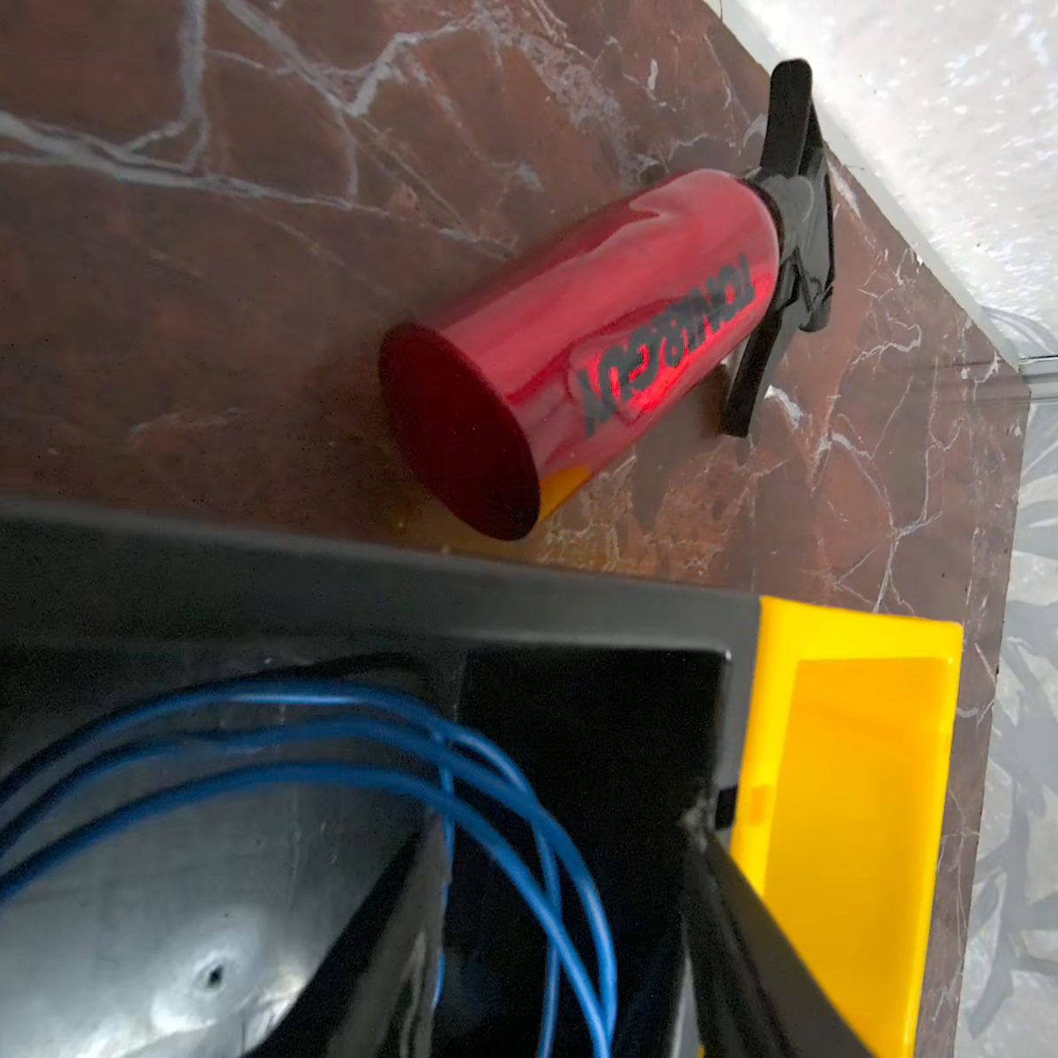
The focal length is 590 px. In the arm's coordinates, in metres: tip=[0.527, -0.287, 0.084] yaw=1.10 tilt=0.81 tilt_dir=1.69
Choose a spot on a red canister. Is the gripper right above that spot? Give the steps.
Red canister: pixel (591, 349)
Going straight down, the gripper lands at: (550, 864)
Error right in the image ~ 0.024 m
Error up in the image ~ 0.083 m
Image right, in the arm's axes = (cos(yaw), sin(yaw)) = (cos(1.10), sin(1.10)) = (0.454, 0.891)
Image up, in the arm's axes = (-sin(yaw), cos(yaw)) = (-0.891, 0.454)
Move = error right * image right + error up * image up = 0.024 * (0.454, 0.891) + 0.083 * (-0.891, 0.454) = (-0.063, 0.059) m
Target = tip + move = (0.527, -0.287) + (-0.063, 0.059) = (0.464, -0.228) m
Distance to move = sqrt((-0.063)**2 + 0.059**2) = 0.086 m
Lined up (within 0.02 m)? 0.086 >= 0.02, so no
